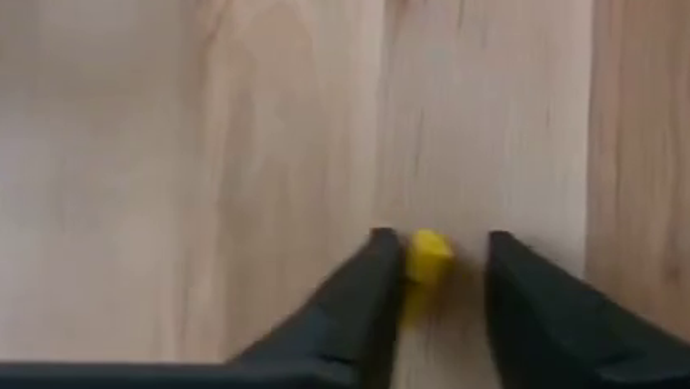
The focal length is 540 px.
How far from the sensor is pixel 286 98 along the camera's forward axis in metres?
0.108

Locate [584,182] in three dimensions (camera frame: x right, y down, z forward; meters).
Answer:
(0.047, -0.002, 0.100)

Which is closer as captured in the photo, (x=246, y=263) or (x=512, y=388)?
(x=512, y=388)

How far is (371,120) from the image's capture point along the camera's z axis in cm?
10.5

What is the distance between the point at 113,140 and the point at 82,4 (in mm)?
29

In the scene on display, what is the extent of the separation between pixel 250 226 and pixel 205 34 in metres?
0.040

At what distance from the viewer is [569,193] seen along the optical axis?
0.101m

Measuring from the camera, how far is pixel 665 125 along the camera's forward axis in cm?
10.0

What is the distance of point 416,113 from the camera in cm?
10.4

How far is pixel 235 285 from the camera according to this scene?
0.109 m

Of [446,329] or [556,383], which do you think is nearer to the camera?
[556,383]

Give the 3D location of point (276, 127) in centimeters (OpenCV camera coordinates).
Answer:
(-1.3, -1.3, 10.8)

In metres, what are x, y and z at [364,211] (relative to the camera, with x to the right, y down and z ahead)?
(0.004, 0.003, 0.105)

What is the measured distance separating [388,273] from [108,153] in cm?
6.4

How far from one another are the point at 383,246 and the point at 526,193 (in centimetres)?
3.2

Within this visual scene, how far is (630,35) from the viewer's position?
101 millimetres

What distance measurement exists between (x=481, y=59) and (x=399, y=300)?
0.049 meters

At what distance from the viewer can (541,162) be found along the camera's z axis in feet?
0.332

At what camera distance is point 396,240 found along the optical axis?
9.8cm

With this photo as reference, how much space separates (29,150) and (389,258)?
79mm

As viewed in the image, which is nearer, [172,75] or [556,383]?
[556,383]
